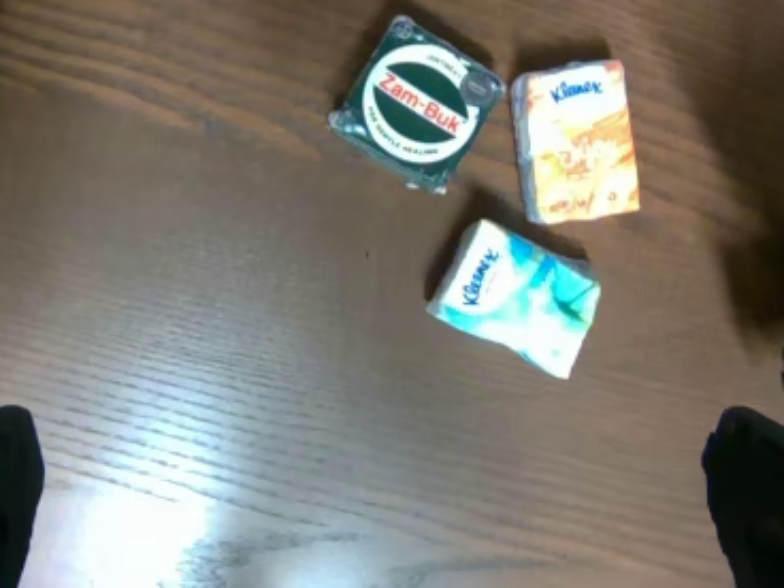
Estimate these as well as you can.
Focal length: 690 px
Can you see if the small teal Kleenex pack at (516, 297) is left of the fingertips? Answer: no
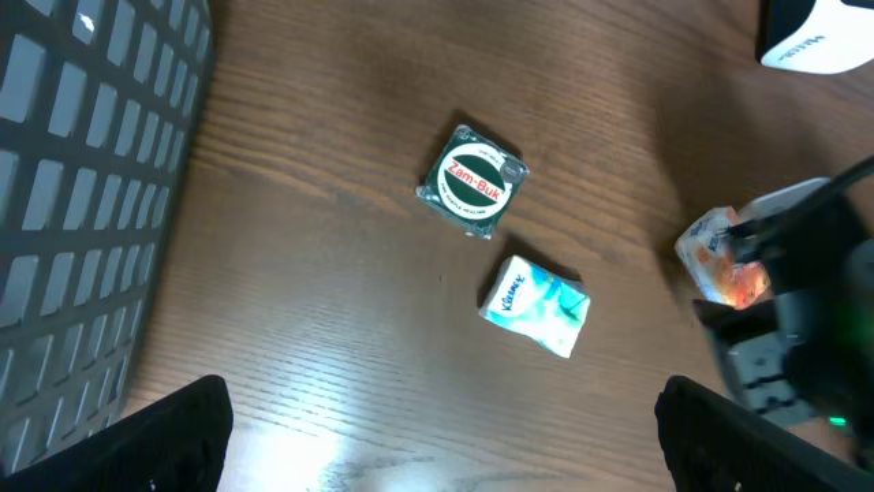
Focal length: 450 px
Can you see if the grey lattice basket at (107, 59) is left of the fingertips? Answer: yes
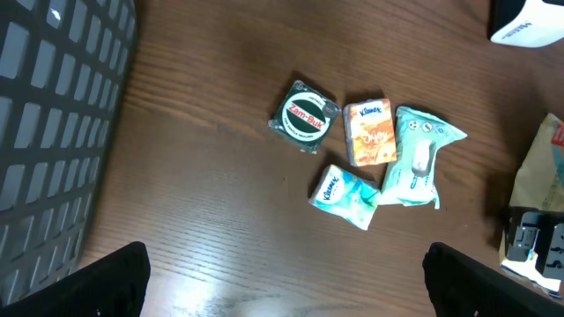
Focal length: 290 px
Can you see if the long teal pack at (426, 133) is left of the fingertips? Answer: no
